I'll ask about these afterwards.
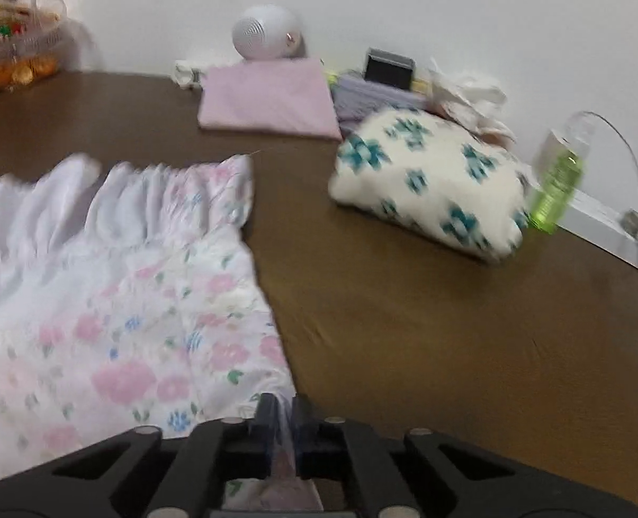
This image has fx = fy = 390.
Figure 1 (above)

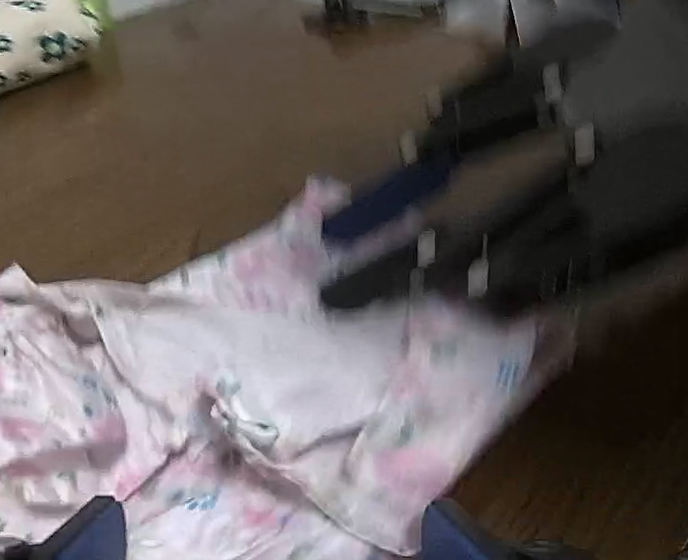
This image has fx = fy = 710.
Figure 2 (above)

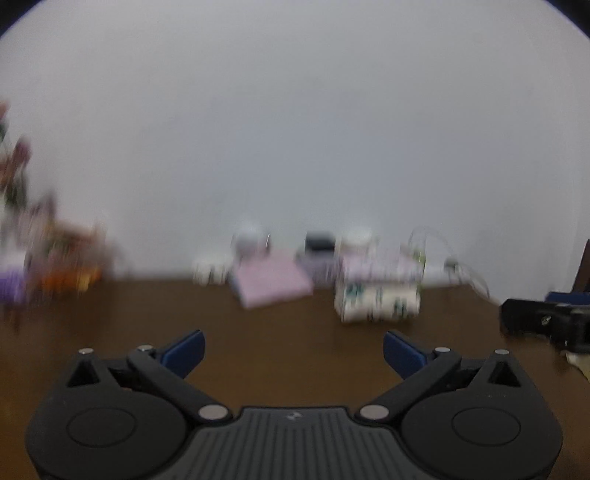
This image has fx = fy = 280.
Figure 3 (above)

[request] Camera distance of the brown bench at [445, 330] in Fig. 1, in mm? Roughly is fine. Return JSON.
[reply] {"answer_mm": 227}
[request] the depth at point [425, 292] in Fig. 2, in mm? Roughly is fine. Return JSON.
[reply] {"answer_mm": 246}
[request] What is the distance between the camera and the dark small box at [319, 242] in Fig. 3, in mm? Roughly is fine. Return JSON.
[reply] {"answer_mm": 621}
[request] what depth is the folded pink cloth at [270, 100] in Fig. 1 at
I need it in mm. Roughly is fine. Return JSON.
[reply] {"answer_mm": 409}
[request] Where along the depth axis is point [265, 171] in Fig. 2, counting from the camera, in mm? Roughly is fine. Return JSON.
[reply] {"answer_mm": 385}
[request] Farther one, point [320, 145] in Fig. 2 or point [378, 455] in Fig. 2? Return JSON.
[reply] {"answer": "point [320, 145] in Fig. 2"}
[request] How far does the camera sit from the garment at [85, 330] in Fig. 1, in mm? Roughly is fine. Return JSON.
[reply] {"answer_mm": 180}
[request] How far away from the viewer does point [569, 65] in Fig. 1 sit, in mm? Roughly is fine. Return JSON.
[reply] {"answer_mm": 353}
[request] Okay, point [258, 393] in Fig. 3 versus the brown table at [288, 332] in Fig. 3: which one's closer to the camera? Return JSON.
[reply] {"answer": "point [258, 393] in Fig. 3"}
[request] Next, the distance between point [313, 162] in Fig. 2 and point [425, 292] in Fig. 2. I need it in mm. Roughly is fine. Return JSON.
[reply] {"answer_mm": 170}
